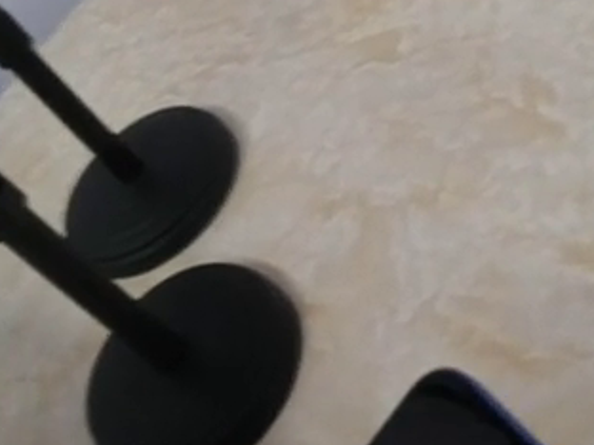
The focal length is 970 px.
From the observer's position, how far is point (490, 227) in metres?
0.412

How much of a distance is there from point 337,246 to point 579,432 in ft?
0.521

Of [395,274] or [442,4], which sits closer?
[395,274]

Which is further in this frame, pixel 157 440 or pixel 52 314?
pixel 52 314

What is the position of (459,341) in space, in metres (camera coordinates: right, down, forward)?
(0.065, 0.048, 0.384)

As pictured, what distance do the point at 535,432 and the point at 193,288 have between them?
0.614 feet

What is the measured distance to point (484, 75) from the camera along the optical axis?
0.471 metres

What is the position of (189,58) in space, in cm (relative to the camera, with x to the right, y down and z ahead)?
(-7.0, -10.6, 62.6)

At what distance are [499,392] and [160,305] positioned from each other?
17.8 cm

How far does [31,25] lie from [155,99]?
0.779 feet

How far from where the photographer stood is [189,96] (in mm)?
597

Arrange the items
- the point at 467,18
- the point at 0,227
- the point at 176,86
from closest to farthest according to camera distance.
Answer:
the point at 0,227
the point at 467,18
the point at 176,86

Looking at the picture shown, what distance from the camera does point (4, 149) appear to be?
2.249 feet

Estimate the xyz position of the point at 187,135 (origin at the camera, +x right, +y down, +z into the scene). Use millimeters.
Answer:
(-61, -48, 542)

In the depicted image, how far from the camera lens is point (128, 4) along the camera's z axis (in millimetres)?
719

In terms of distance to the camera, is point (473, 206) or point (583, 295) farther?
point (473, 206)

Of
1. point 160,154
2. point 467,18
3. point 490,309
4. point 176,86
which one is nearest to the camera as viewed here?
point 490,309

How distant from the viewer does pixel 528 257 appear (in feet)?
1.284

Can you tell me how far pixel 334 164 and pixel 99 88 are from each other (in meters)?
0.242

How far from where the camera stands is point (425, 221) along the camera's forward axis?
1.421ft

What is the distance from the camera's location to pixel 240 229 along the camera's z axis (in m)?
0.496

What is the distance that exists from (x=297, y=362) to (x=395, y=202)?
0.089 m

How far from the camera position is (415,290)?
41.2 centimetres
